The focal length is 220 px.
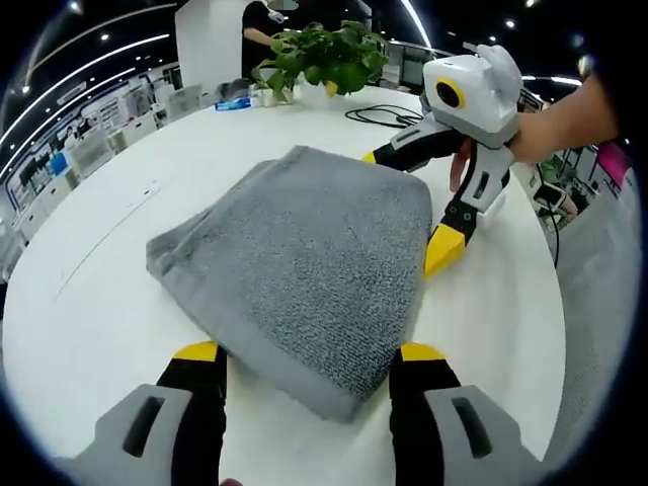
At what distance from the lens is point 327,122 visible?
17.05 inches

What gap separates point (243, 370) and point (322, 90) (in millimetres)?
638

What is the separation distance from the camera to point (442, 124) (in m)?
0.160

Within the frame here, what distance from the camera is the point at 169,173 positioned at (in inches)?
11.48

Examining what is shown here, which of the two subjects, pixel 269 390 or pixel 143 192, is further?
pixel 143 192

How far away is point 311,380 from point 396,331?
0.051 m

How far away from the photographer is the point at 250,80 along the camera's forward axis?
52.7cm

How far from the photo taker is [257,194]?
0.547ft

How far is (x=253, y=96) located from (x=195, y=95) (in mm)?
2116

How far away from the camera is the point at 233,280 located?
0.393 ft

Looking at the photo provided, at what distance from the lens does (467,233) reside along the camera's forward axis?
0.121 meters

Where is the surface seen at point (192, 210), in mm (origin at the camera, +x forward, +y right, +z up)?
(217, -143, 43)

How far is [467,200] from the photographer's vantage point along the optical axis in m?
0.127

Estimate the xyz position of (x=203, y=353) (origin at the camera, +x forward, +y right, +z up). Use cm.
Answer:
(8.4, -5.5, -5.1)

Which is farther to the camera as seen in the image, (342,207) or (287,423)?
(342,207)

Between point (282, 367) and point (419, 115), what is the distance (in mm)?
733

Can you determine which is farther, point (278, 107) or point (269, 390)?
point (278, 107)
